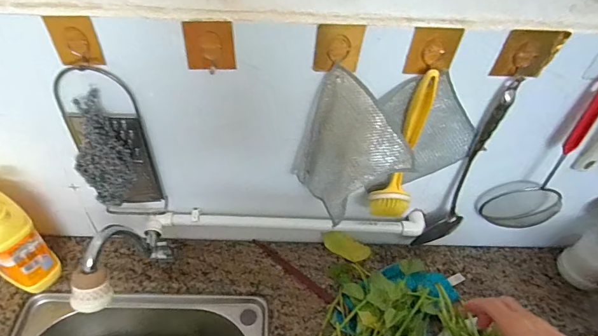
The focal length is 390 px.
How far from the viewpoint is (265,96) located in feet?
2.153

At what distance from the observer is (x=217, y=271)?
71.2 centimetres

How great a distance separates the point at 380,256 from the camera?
762 mm

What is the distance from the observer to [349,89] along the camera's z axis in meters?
0.498

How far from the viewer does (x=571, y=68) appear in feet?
1.756

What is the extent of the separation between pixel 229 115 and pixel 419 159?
31.9cm

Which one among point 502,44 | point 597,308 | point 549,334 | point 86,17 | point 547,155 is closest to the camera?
point 549,334

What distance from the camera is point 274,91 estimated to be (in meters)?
0.654

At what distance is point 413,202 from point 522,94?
243 mm

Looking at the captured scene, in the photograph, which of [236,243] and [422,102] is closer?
[422,102]

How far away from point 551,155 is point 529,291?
28.1 cm

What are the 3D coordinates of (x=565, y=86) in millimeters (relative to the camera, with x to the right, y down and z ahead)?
(356, -109, 549)

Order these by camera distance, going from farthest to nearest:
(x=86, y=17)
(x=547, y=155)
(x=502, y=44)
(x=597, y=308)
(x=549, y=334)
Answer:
(x=597, y=308), (x=547, y=155), (x=502, y=44), (x=86, y=17), (x=549, y=334)

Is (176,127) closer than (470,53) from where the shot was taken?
No

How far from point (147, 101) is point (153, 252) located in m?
0.248

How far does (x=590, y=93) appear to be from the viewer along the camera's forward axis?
54.9 centimetres

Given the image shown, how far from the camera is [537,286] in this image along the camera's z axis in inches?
29.68

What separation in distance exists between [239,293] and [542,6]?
609 millimetres

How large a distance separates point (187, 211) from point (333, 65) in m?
0.372

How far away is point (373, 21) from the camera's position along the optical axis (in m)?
0.471

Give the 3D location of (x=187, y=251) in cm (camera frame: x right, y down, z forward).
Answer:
(-21.6, 16.2, 73.5)

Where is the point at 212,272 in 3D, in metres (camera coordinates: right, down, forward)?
(-0.162, 0.194, 0.711)

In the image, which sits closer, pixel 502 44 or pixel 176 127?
pixel 502 44
